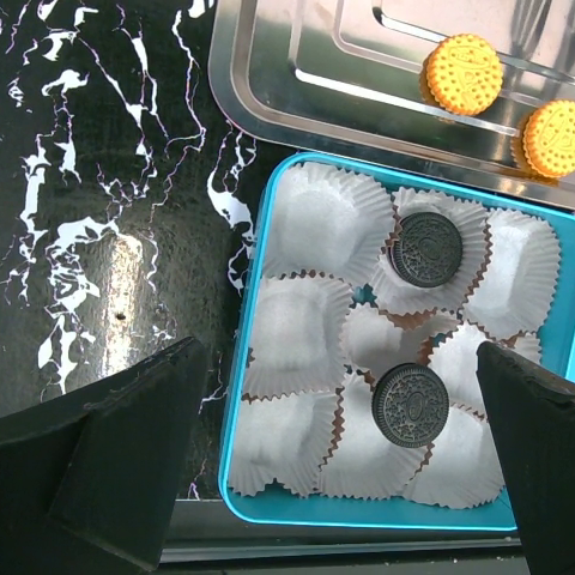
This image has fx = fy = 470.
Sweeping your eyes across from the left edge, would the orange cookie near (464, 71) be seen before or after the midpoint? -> after
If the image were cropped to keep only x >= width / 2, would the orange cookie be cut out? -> no
